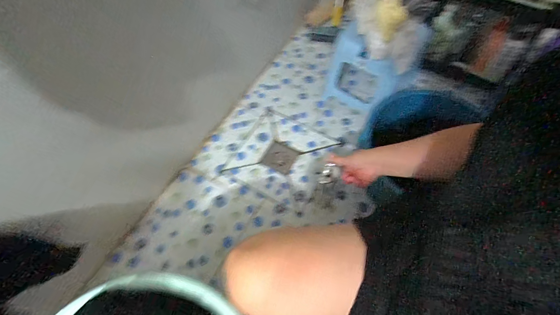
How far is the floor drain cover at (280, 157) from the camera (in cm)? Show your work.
Edge pixels: (265, 150), (292, 166)
True size ≈ 10.6 cm
Apparent size = √((292 − 265)² + (166 − 150)²) = 31 px
Focal length ≈ 270 px
Depth = focal length × true size / apparent size = 270 × 10.6 / 31 = 92.3 cm
